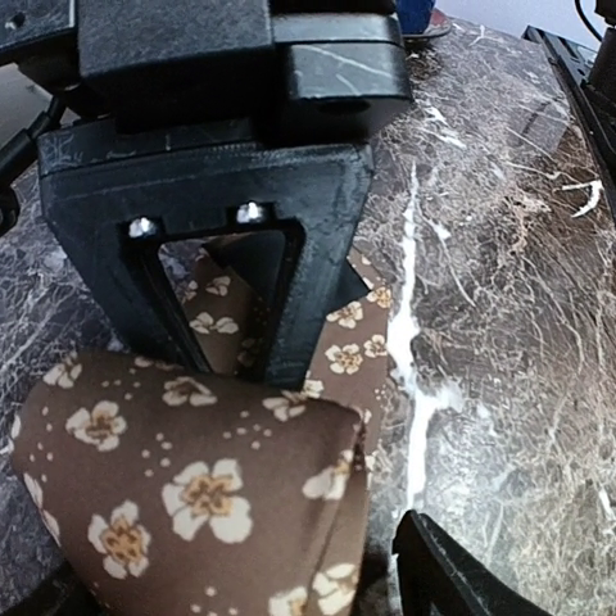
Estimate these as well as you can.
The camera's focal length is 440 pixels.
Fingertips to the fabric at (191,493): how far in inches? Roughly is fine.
2 in.
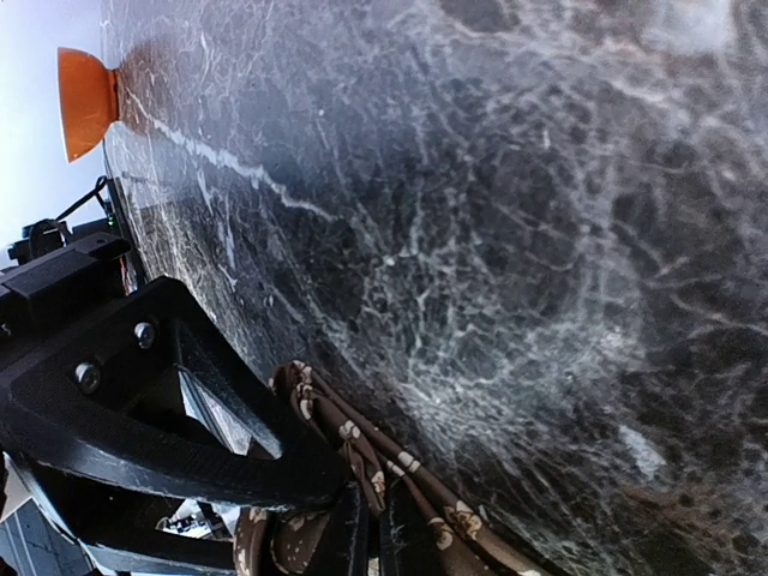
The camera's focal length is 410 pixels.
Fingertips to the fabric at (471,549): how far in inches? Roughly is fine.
1 in.
